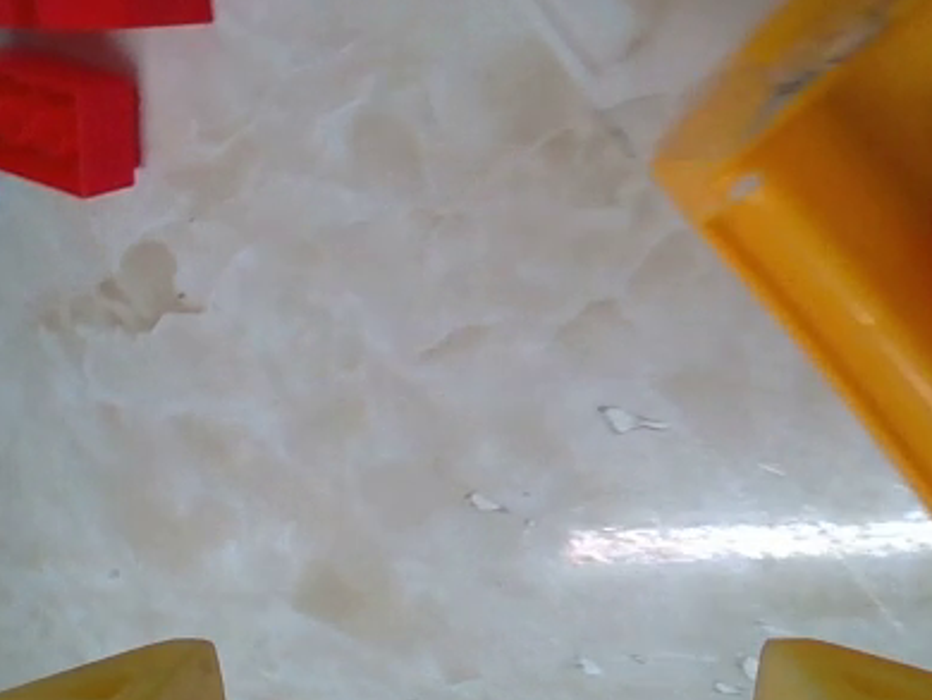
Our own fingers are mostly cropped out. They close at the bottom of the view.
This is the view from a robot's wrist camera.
Q: How far apart are the jaw tips and the loose bricks?
[1] 16.4 cm
[2] 23.9 cm
[3] 34.8 cm
[4] 11.3 cm
A: [2]
Q: What is the separation between the fingertips and the orange bin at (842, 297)?
[1] 67.9 cm
[2] 9.2 cm
[3] 17.9 cm
[4] 34.8 cm
A: [2]
